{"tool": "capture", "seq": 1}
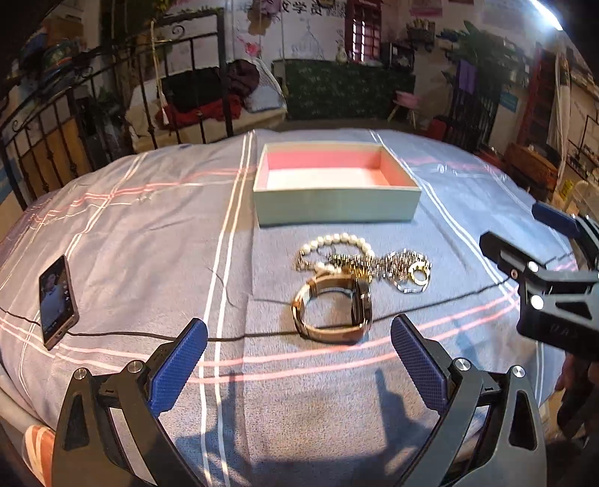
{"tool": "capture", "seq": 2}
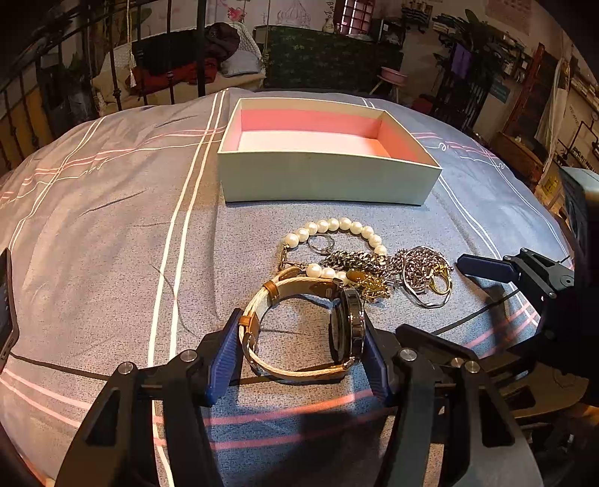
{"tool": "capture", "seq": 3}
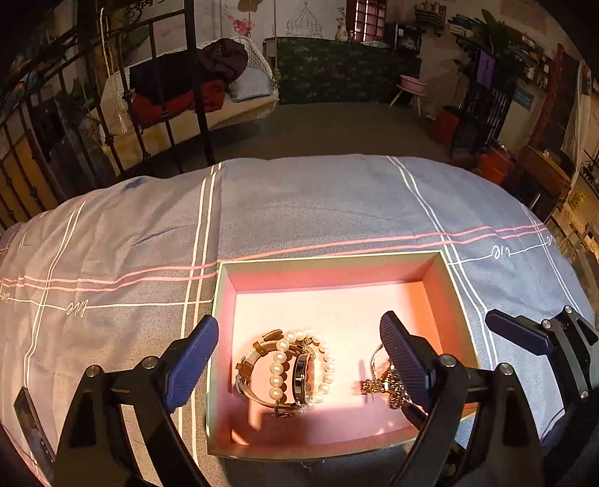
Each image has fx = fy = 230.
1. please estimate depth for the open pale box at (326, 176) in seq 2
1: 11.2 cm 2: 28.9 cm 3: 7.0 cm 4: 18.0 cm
4
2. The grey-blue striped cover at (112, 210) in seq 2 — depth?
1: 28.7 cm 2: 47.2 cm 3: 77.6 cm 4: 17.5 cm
4
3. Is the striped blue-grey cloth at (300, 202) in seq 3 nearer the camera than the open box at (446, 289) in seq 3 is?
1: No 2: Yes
1
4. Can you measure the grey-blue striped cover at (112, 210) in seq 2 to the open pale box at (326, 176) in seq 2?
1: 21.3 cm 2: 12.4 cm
1
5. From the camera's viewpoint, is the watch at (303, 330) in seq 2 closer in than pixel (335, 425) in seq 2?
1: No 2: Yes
1
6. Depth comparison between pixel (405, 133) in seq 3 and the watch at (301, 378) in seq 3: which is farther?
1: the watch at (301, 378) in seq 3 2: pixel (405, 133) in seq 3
2
